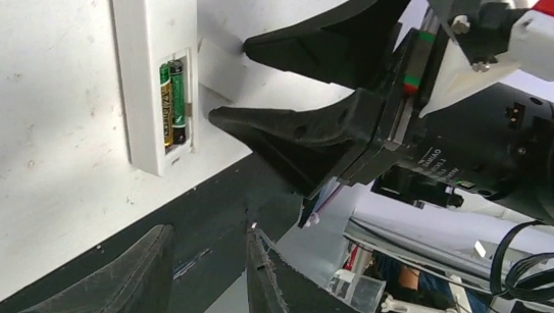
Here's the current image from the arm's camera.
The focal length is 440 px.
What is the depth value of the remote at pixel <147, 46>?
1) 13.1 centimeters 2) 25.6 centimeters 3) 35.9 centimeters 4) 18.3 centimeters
4
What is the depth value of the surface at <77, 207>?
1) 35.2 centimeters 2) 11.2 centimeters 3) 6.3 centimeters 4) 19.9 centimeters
4
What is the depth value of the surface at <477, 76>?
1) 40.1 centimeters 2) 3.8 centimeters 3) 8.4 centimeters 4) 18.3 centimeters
4
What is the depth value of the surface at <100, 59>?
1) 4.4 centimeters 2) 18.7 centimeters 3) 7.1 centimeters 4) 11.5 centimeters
2
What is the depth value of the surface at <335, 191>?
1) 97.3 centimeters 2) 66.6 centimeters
2
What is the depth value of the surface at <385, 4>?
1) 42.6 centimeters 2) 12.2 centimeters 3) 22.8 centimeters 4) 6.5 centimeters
3
